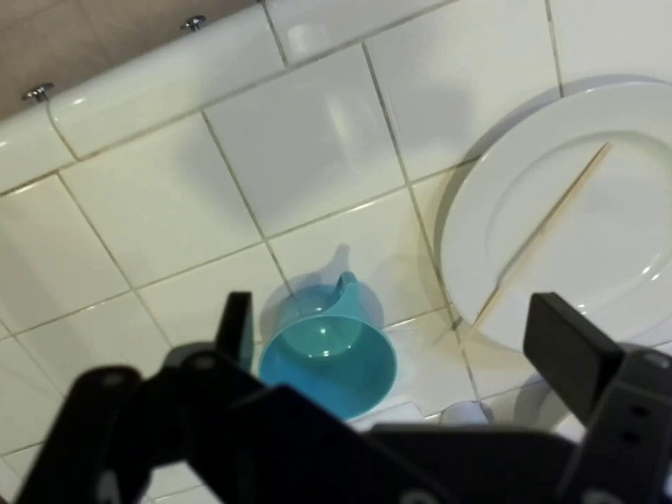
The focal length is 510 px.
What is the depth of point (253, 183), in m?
0.363
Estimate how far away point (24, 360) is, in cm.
43.0
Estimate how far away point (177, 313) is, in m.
0.412
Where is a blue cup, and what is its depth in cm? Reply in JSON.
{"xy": [329, 355], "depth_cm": 42.6}
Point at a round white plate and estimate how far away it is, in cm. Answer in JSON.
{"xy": [640, 240], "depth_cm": 38.1}
